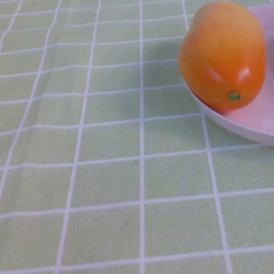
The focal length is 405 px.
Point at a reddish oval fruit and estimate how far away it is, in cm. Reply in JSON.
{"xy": [223, 52], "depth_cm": 28.2}
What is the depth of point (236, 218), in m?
0.249
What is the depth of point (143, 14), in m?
0.452
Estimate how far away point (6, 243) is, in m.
0.250
